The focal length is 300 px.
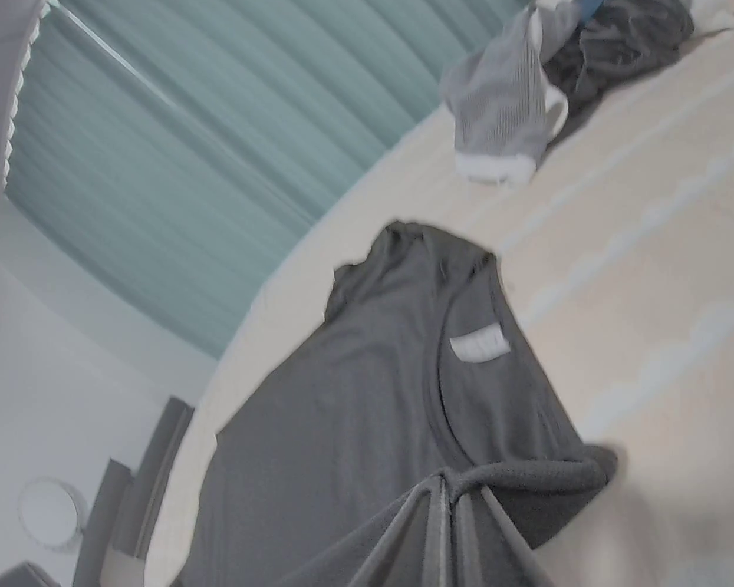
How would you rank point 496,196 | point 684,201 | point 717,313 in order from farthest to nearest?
point 496,196 > point 684,201 > point 717,313

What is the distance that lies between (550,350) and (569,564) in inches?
4.04

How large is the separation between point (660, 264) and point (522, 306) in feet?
0.28

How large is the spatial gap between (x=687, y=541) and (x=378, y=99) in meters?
1.66

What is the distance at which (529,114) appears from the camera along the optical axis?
0.810ft

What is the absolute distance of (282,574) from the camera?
7.72 inches

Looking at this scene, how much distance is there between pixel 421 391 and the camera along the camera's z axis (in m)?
0.20

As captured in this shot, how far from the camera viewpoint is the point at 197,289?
2130 millimetres

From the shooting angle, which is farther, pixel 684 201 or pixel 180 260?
pixel 180 260

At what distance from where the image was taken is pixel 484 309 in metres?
0.19

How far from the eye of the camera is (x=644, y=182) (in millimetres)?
145

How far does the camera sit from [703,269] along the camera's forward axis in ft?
0.29

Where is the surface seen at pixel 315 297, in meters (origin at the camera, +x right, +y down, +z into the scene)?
(-0.098, 0.007, 0.589)

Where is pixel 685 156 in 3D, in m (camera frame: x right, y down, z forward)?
(0.202, -0.100, 0.124)

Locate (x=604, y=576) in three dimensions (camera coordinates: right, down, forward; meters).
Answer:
(0.077, 0.099, 0.058)

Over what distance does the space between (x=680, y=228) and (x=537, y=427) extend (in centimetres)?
13.4

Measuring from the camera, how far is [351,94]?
135.3 centimetres

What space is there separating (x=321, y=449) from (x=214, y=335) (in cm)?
248.4

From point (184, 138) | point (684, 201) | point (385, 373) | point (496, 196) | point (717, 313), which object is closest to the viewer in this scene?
point (717, 313)

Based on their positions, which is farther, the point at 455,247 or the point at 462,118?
the point at 462,118

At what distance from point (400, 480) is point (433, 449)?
3.0cm

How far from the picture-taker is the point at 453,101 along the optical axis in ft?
1.06
